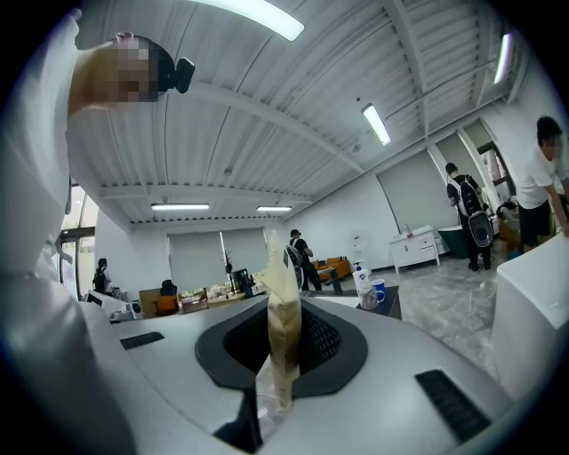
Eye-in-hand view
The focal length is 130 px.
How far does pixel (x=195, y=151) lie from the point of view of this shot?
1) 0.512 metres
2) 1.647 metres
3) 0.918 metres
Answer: 2
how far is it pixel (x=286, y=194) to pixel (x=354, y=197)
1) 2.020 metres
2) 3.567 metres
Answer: 1
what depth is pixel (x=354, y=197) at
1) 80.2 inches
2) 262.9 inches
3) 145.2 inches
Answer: 3
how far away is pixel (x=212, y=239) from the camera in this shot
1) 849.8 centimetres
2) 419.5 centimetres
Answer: 2
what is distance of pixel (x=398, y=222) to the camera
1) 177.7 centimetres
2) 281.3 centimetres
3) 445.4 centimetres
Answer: 2
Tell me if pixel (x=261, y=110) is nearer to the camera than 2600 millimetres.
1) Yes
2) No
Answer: 1
